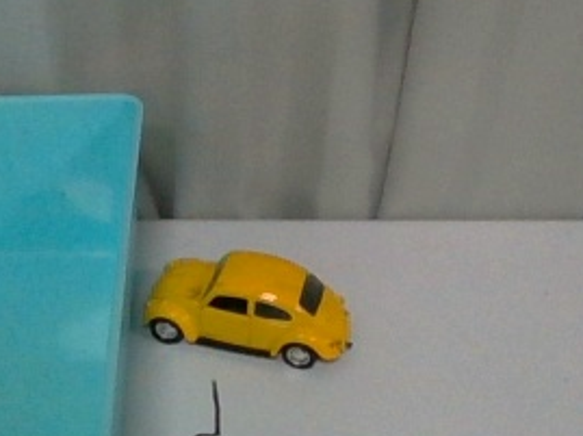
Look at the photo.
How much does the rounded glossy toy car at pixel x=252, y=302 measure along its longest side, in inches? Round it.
4 in
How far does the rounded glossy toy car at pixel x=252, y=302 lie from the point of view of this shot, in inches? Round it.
17 in
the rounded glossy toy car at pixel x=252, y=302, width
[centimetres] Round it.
5 cm
